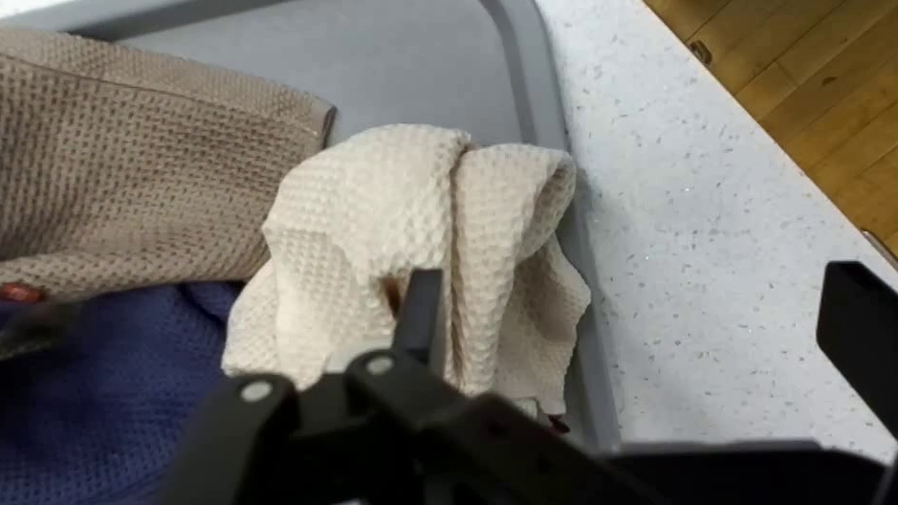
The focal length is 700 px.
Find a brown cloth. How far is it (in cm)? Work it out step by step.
Location: (89, 158)
Opposite edges: (89, 39), (115, 290)
Size in pixels = √((115 − 89)² + (290 − 39)²) = 252 px
Real size ≈ 11.3 cm
Depth = focal length × real size ÷ size in pixels = 700 × 11.3 ÷ 252 = 31.4 cm
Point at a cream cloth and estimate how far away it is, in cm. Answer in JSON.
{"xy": [404, 201], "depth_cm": 23.5}
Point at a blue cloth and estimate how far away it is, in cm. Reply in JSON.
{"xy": [38, 433], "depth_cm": 31.9}
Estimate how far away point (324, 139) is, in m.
0.324
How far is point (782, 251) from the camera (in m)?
0.308
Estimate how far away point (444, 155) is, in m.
0.242
